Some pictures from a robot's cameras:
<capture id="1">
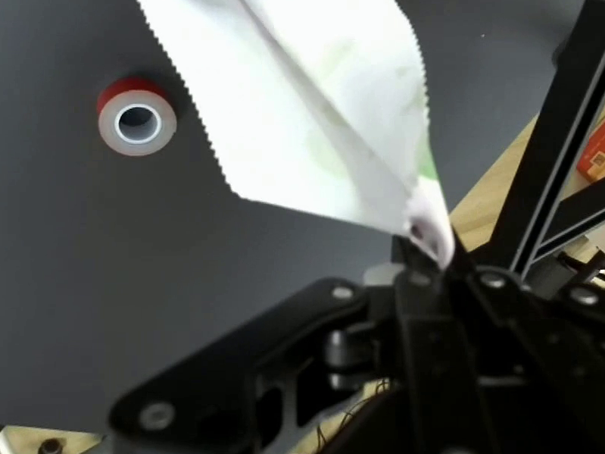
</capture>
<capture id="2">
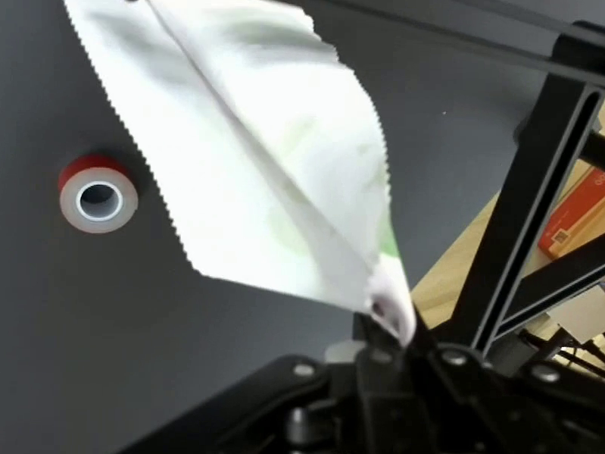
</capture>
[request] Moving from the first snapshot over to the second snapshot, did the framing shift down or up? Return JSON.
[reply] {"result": "up"}
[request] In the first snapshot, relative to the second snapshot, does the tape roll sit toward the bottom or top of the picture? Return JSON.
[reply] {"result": "top"}
